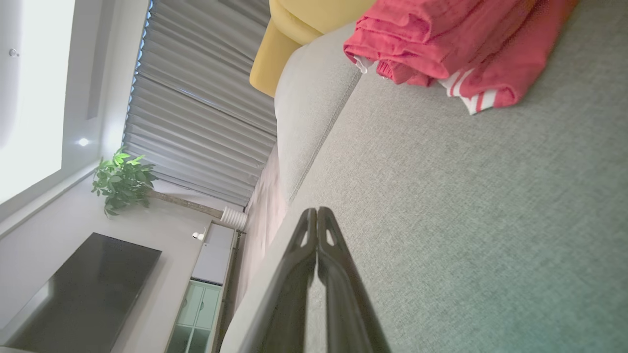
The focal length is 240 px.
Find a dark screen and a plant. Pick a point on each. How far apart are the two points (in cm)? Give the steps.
Dark screen: at (83, 289), depth ≈ 198.7 cm
Plant: at (119, 181), depth ≈ 288.6 cm
Offset across the image ≈ 105.2 cm
Depth offset = 288.6 - 198.7 = 89.9 cm
Total distance = √(offset across the image² + depth offset²) = √(105.2² + 89.9²) = 138.4 cm
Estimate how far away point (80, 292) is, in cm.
195.7
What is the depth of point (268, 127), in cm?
369.2
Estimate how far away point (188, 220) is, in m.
3.30
